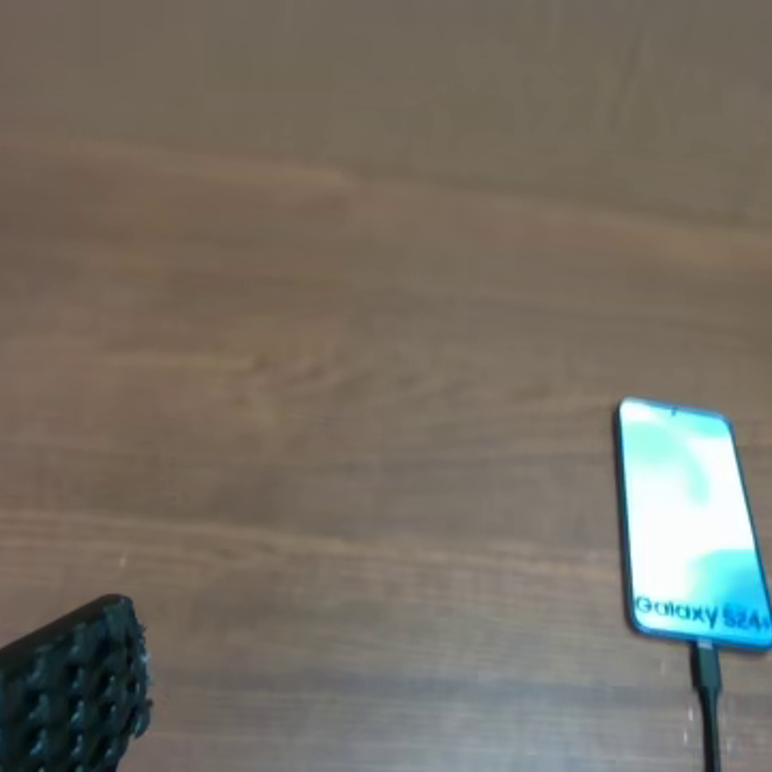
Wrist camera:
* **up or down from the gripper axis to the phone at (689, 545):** Down.
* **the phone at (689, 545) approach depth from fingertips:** 23.0 centimeters.
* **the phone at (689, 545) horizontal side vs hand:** Right.
